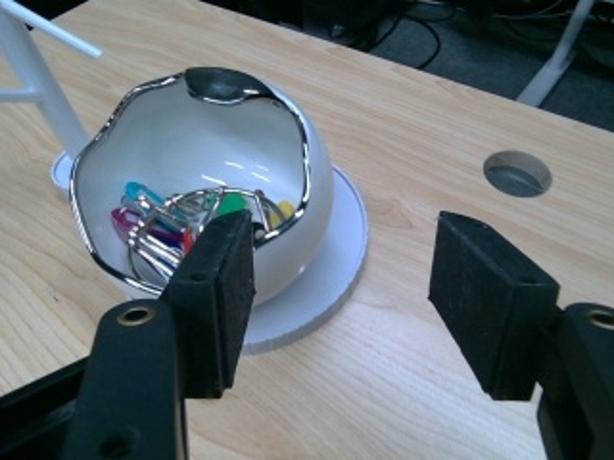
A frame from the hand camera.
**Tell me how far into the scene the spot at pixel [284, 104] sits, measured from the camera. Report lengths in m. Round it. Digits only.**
0.21

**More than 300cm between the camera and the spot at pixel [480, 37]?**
No

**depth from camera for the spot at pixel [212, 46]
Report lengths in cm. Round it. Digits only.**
44

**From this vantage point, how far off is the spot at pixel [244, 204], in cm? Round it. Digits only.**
26

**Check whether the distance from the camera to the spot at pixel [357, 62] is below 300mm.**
No

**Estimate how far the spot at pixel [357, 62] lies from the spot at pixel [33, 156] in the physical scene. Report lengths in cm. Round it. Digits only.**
31

